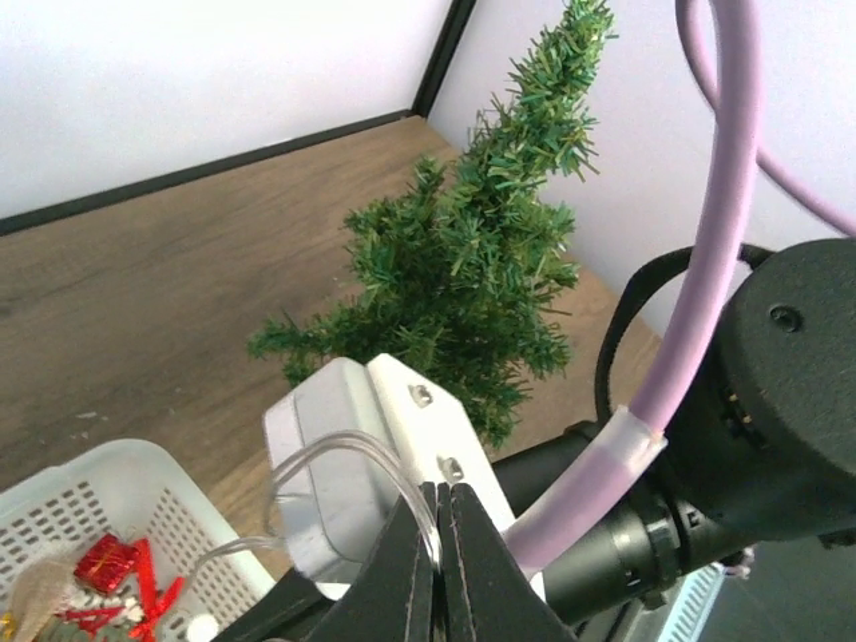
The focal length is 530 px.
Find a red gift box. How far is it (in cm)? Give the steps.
Location: (109, 562)
Endpoints: (90, 550), (124, 578)
Span in the image = √((124 − 90)² + (578 − 550)²) = 44 px
True span ≈ 3.4 cm
Distance = focal length × true span ÷ span in the image = 530 × 3.4 ÷ 44 = 41.0 cm
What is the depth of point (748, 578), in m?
0.655
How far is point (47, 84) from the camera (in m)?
0.526
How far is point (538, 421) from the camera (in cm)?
68.1
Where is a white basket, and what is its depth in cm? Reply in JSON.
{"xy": [126, 488], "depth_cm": 40.7}
